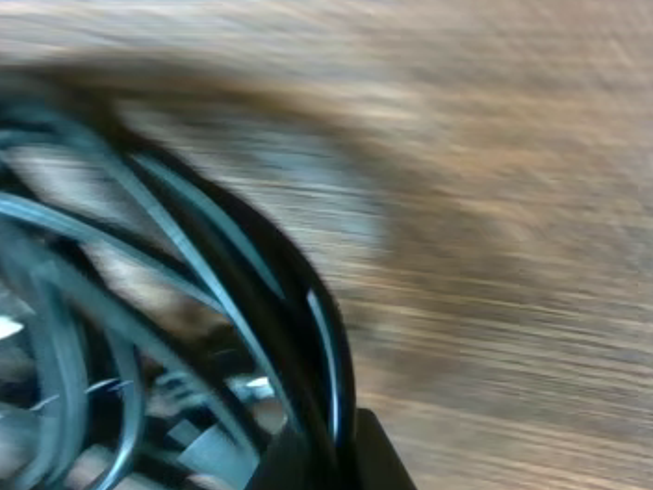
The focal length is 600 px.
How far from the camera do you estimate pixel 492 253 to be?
8.4 cm

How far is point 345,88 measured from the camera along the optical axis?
0.074 metres

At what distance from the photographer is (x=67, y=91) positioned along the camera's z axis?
8.8 centimetres

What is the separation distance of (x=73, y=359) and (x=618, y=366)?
98 millimetres

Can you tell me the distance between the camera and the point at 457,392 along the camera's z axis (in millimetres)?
107

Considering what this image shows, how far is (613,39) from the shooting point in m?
0.061

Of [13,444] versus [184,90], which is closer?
[184,90]

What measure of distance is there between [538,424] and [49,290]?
0.091m

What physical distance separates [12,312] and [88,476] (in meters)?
0.046

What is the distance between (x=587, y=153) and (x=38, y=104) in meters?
0.077

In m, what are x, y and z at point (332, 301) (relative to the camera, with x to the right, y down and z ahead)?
(0.001, 0.009, 0.093)

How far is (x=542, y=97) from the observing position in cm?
6.7

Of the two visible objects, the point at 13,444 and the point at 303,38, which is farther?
the point at 13,444

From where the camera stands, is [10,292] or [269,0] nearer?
[269,0]

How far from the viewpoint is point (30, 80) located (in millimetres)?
89

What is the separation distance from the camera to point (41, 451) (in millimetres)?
138

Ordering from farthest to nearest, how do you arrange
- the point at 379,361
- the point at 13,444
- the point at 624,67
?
the point at 13,444 → the point at 379,361 → the point at 624,67

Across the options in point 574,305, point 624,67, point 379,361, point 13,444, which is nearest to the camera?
point 624,67

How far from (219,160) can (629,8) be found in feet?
0.184

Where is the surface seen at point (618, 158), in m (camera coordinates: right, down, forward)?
(0.034, -0.010, 0.069)

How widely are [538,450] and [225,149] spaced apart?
0.077m

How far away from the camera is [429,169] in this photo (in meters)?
0.078

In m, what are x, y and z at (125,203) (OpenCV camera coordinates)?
(-0.033, -0.007, 0.098)
